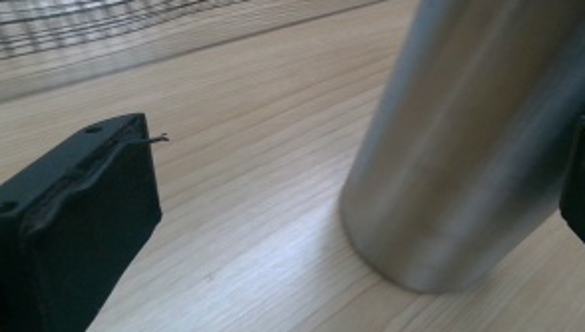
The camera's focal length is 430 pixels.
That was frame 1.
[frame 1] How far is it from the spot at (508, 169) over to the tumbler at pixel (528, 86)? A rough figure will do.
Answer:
Estimated: 4 cm.
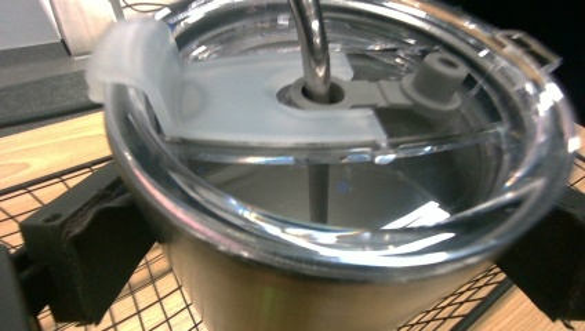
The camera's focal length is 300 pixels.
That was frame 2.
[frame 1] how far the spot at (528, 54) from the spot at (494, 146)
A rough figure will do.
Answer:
Best guess: 4 cm.
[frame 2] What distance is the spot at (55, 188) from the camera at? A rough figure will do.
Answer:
About 24 cm from the camera.
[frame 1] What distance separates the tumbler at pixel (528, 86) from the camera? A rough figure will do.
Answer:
Maybe 12 cm.
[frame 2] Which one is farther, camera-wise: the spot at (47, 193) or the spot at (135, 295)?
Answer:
It's the spot at (47, 193).
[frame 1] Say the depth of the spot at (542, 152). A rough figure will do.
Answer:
Around 14 cm.
